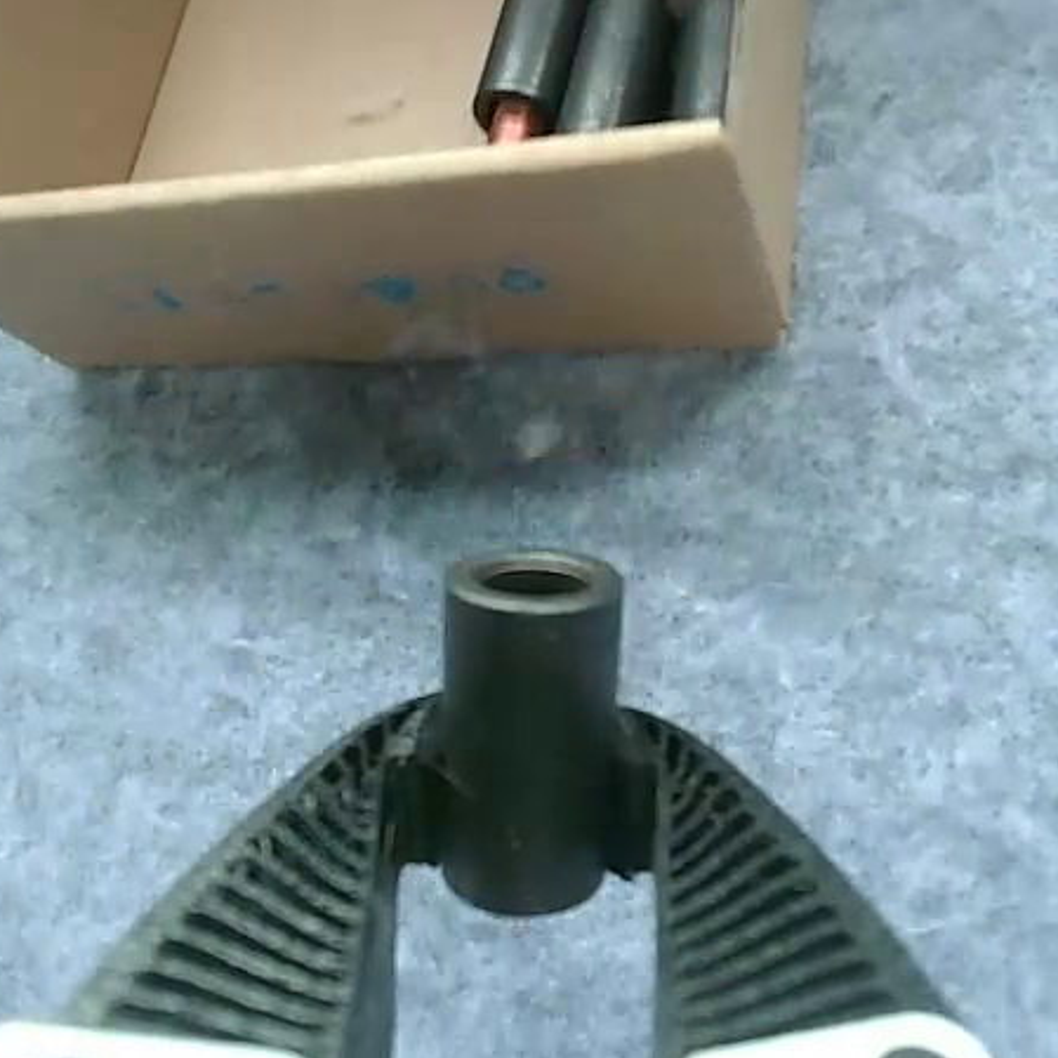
How far away from the viewer does the box at [356, 255] sit (centimeters)?

I'd estimate 16.3 cm.

I'm curious how wide the black sleeve at [529, 712] is. I need it in centimeters.

I'd estimate 2.1 cm.

Need the black sleeve at [529, 712]'s length. I need it in centimeters.

It measures roughly 3.7 cm.

distance from camera to the black sleeve at [529, 712] (centimeters)?

It's about 10.3 cm away.

